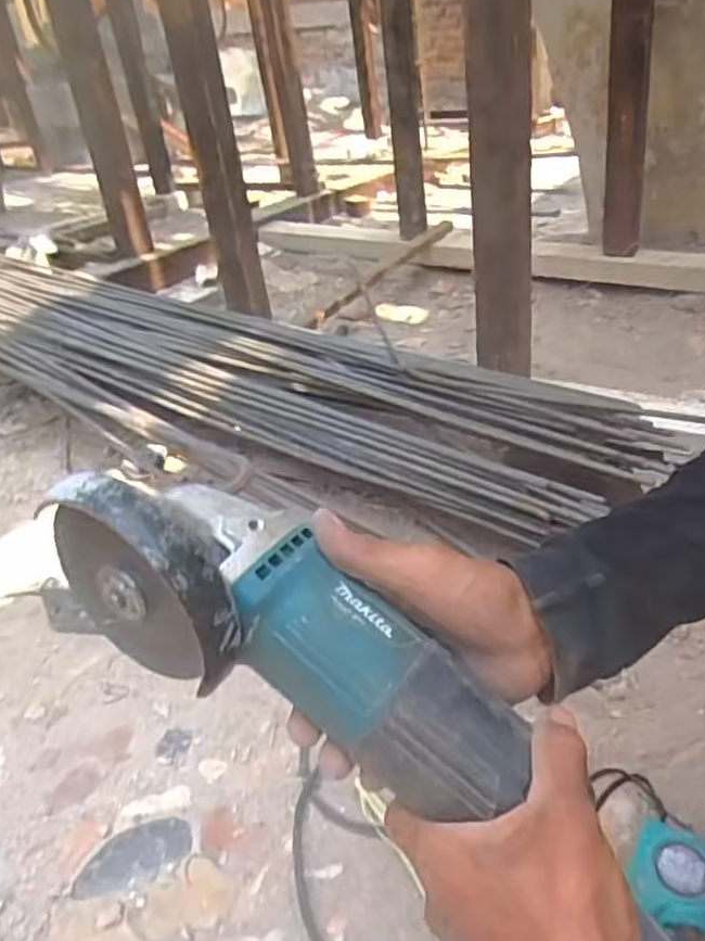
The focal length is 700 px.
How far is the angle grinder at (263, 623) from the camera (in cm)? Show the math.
Endpoints: (42, 501), (531, 763)
True span ≈ 25.9 cm
Span in pixels = sqrt((531 - 42)^2 + (763 - 501)^2) = 555 px
Distance = focal length * true span / span in pixels = 700 * 25.9 / 555 = 32.7 cm
